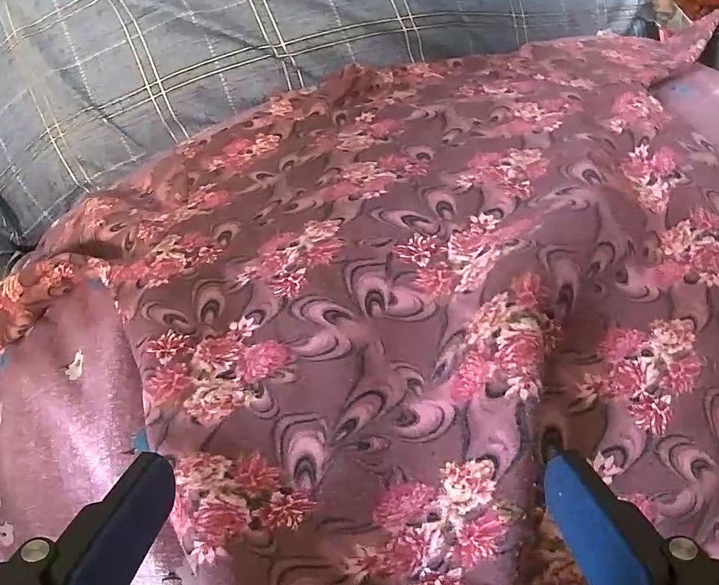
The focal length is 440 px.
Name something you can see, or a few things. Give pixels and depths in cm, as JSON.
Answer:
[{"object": "blue plaid pillow", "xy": [238, 3], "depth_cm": 40.4}]

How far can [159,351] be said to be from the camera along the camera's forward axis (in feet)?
0.739

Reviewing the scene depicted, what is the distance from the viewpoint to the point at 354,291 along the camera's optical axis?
0.759ft

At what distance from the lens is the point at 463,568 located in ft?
0.417

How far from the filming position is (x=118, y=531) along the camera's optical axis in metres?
0.067

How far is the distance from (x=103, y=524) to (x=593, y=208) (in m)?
0.250

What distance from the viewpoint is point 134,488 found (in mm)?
79

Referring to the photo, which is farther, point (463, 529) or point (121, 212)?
point (121, 212)

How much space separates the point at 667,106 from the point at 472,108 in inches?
7.27

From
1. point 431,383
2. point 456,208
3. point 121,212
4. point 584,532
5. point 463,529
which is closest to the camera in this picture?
point 584,532

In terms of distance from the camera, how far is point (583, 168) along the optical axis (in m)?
0.247

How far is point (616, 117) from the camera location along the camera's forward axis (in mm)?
290

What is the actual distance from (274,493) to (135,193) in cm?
33.9

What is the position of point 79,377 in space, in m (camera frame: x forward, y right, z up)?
(0.238, -0.182, -0.051)

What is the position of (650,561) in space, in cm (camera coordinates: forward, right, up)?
(5.2, 5.1, -4.5)

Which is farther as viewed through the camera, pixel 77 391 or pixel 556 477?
pixel 77 391

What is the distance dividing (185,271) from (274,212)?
7.4 centimetres

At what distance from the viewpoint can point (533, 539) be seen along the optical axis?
131mm
